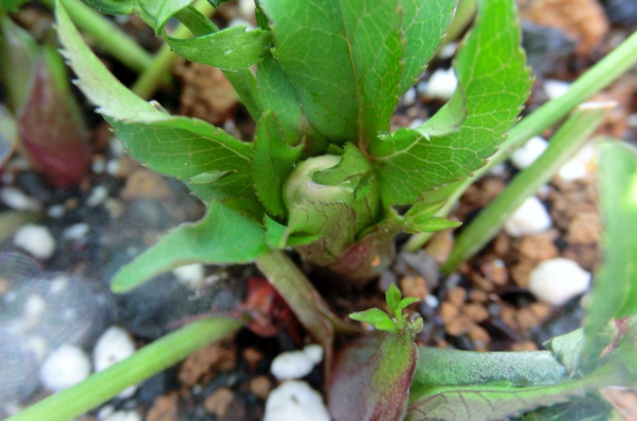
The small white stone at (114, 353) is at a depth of 104 millimetres.
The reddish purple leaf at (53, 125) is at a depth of 115 millimetres.
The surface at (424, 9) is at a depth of 76 millimetres.
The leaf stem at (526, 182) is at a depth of 100 millimetres.
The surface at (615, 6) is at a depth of 123 millimetres.
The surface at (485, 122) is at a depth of 74 millimetres.
